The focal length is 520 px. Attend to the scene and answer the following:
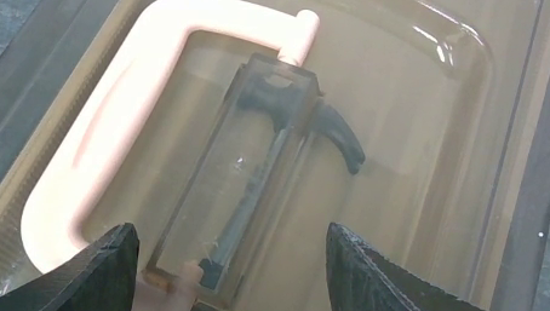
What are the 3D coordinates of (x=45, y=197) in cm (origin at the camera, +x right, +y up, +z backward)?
(-7.0, -1.3, -15.3)

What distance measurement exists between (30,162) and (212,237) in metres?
0.063

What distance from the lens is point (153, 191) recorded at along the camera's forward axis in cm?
16.4

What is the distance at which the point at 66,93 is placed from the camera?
0.561 ft

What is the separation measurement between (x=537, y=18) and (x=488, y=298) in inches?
4.20

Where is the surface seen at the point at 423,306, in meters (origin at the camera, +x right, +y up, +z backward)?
(0.024, -0.025, -0.087)

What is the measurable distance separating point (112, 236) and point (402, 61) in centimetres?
12.2

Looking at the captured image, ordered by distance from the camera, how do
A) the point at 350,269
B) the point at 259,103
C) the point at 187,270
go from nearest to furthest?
the point at 350,269 < the point at 187,270 < the point at 259,103

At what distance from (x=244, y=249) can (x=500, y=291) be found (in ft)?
0.250

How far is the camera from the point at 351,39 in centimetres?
19.5

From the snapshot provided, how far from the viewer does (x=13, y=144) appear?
16.3cm

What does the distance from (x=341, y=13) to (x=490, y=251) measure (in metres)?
0.098

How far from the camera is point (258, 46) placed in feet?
0.611

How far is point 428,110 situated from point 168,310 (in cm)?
11.1

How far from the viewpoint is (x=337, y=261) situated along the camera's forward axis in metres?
0.134

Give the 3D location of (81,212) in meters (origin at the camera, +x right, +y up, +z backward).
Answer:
(-0.058, -0.017, -0.153)

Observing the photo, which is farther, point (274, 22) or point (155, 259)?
point (274, 22)

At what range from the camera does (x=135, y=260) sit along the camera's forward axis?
0.140 m

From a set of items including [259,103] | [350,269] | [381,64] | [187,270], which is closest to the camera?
[350,269]

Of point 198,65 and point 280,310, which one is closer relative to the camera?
point 280,310

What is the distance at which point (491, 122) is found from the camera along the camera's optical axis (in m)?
0.181

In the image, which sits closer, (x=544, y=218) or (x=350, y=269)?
(x=350, y=269)

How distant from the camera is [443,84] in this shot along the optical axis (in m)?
0.193
